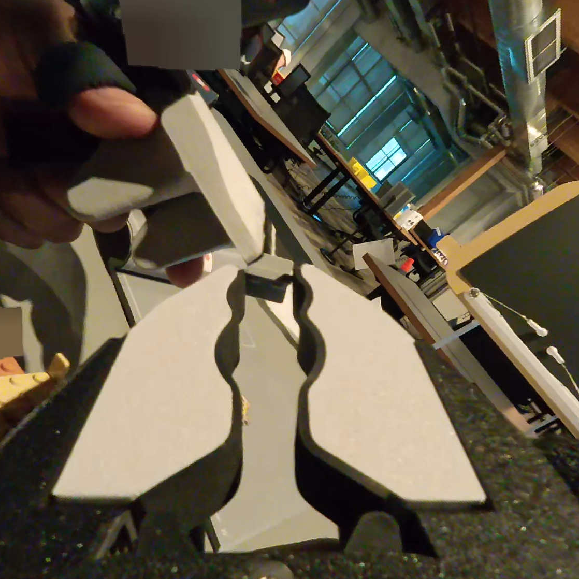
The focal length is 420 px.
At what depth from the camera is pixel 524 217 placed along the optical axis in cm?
59.9

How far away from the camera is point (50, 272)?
0.795ft

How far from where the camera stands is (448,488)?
0.215 feet

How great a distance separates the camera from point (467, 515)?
0.063 metres

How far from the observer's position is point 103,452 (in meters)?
0.067

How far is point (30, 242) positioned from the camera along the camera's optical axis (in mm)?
191

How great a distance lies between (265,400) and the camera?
0.318 metres

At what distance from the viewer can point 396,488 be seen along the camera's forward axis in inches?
2.56

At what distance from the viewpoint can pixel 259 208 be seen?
0.469 ft

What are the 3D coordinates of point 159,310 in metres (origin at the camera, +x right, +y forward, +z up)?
(-0.033, 0.102, -0.005)

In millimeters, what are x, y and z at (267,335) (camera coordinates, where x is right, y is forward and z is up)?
(-22, 399, -45)
